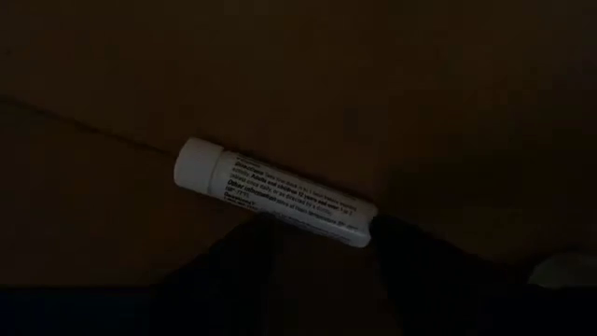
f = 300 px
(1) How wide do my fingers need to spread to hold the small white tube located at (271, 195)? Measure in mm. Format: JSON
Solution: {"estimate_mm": 15}
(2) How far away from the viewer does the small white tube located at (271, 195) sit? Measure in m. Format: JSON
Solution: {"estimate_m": 0.103}
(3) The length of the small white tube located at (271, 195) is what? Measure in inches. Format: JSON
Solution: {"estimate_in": 2.8}
